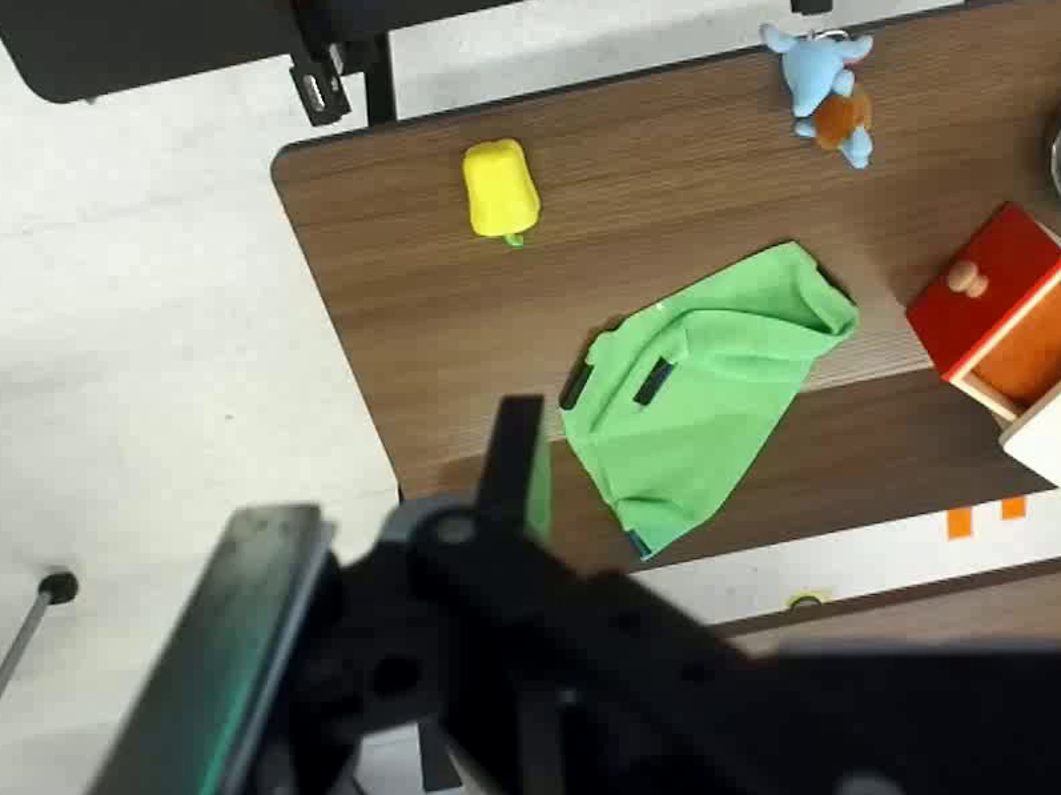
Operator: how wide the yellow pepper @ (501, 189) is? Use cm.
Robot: 4.7 cm
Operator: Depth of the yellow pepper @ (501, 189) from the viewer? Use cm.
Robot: 64.4 cm
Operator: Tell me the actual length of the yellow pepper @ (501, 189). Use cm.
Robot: 7.0 cm
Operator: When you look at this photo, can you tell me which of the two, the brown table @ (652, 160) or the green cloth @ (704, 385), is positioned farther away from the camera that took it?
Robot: The green cloth
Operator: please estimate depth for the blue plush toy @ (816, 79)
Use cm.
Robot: 61.3 cm
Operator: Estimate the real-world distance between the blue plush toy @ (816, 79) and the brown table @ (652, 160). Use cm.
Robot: 12.6 cm
